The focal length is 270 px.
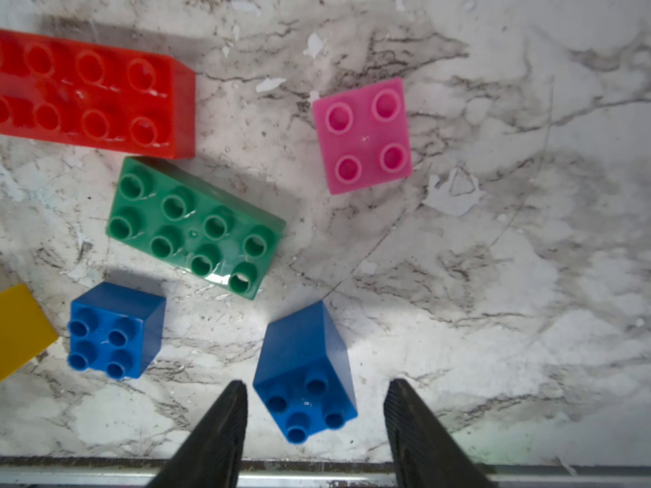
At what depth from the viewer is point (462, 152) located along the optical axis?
0.403 feet

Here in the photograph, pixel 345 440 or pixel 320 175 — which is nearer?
pixel 320 175

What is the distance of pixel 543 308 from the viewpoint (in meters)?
0.147

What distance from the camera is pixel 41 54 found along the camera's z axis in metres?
0.088

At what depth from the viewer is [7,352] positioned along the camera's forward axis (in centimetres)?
11.5

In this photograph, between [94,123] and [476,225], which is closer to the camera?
[94,123]

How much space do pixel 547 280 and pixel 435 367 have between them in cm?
6.9

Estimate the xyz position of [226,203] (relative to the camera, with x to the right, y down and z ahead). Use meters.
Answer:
(-0.040, -0.015, 0.106)

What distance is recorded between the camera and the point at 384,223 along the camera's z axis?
130 mm

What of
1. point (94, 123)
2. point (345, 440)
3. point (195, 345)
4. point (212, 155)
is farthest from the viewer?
point (345, 440)

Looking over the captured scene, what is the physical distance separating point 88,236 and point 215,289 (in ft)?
0.208

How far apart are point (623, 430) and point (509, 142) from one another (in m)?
0.182

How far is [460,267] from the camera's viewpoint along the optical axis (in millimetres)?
138

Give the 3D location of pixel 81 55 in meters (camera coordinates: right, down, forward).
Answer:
(-0.081, -0.059, 0.086)

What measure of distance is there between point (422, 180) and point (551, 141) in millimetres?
56

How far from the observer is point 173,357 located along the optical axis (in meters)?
0.144

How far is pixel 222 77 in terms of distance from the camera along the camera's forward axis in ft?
0.356

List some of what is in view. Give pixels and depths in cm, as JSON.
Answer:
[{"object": "blue brick", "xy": [116, 330], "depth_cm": 11.3}, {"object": "red brick", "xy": [86, 90], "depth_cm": 9.3}]
